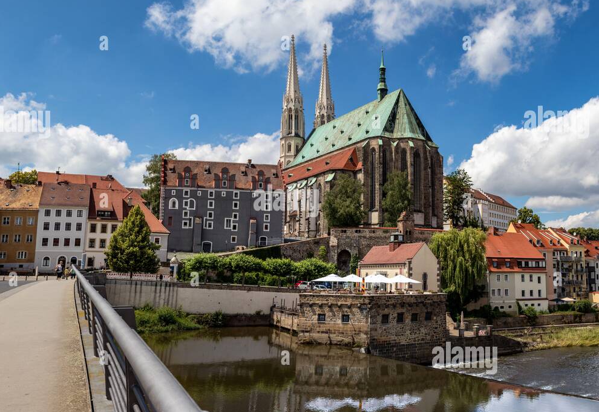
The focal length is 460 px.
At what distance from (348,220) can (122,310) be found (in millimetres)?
62344

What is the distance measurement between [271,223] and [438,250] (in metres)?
33.5

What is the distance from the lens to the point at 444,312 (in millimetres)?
40367

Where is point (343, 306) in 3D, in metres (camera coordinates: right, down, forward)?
(3.62, 8.22, 37.50)

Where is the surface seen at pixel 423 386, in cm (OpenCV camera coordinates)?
(812, 1183, 2990)

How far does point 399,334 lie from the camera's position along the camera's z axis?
37.6 metres

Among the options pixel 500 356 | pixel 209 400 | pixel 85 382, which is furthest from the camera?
pixel 500 356

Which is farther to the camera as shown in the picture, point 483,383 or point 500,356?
point 500,356

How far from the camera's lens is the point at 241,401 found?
24.1 metres

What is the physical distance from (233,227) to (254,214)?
403 centimetres

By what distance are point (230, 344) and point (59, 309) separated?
24657 mm

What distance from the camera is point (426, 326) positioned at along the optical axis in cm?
3911

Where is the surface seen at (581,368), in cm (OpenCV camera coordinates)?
(2303, 1326, 3781)

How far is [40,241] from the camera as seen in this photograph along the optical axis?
5610cm

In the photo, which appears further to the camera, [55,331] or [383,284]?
[383,284]

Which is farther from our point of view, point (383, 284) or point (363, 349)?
point (383, 284)

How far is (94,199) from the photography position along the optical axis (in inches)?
2400

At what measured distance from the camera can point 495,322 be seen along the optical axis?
160 feet

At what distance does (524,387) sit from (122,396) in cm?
3316

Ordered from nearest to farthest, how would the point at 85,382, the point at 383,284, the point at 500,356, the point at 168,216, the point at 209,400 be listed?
1. the point at 85,382
2. the point at 209,400
3. the point at 500,356
4. the point at 383,284
5. the point at 168,216

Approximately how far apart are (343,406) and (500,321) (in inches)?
1216

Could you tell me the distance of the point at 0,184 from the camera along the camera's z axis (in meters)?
60.0

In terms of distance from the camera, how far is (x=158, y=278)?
44071 millimetres
